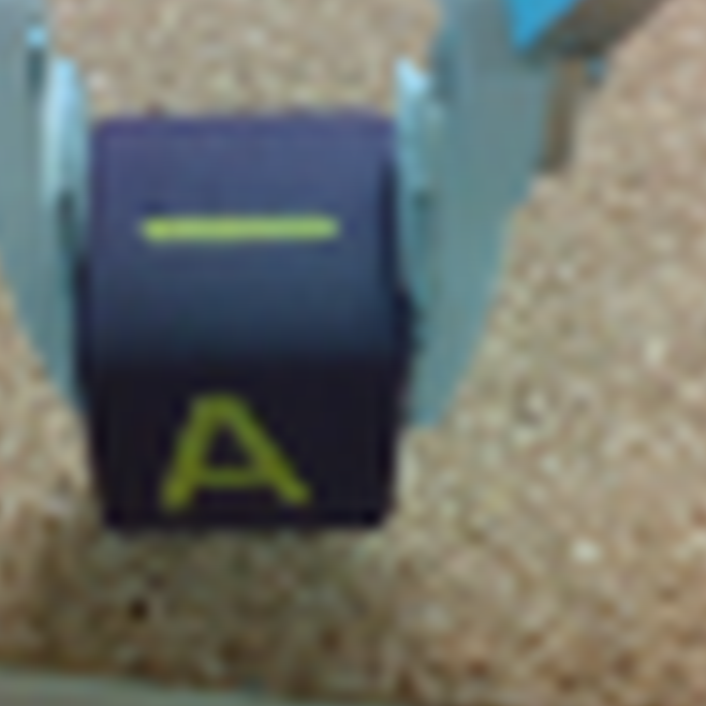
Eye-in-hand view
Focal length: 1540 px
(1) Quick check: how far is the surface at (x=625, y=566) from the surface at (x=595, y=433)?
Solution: 26mm.
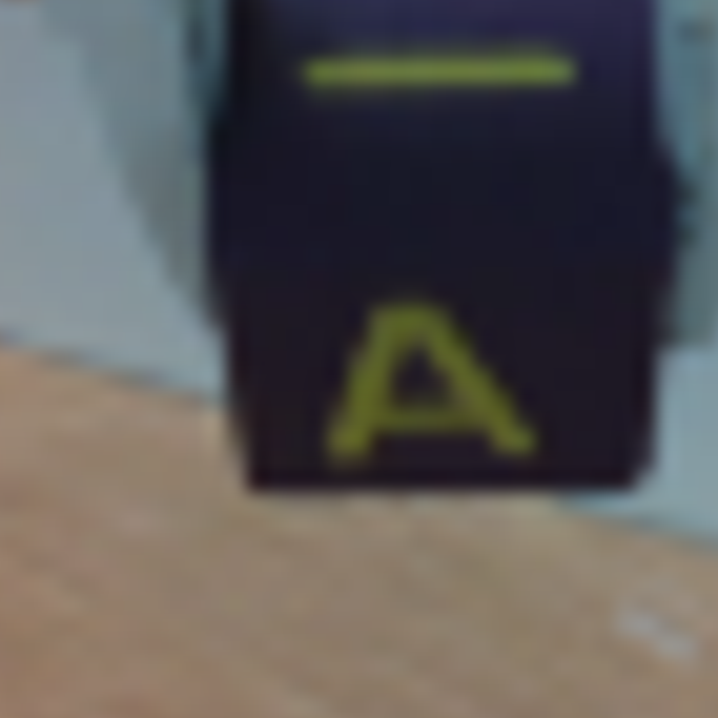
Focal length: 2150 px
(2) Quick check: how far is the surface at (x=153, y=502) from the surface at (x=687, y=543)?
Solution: 94mm.
